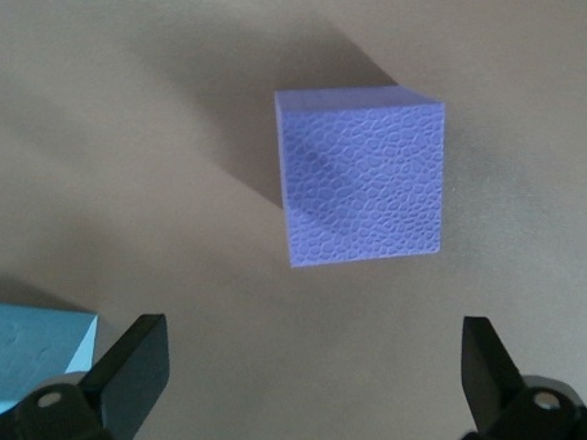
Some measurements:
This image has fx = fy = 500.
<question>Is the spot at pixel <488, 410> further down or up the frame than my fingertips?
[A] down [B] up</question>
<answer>A</answer>
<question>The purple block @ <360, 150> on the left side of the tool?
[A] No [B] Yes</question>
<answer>A</answer>
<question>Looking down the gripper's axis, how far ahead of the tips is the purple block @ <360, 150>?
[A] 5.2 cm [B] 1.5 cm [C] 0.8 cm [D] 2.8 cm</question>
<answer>D</answer>
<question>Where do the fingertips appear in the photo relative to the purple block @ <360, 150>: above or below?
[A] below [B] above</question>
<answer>A</answer>
